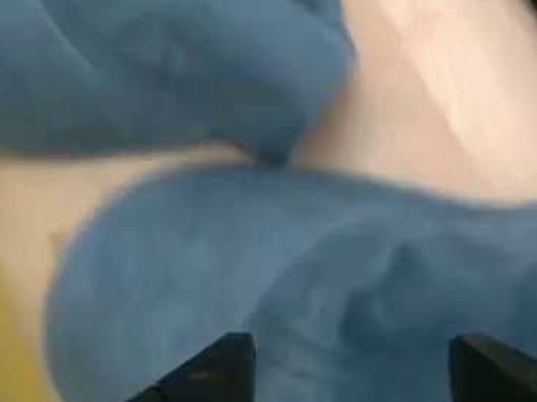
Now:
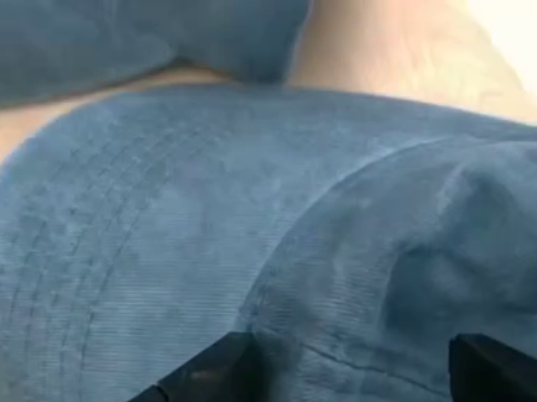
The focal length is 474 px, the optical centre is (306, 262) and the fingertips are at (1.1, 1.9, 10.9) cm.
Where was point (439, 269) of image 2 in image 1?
[378, 306]
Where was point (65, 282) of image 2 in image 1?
[126, 305]
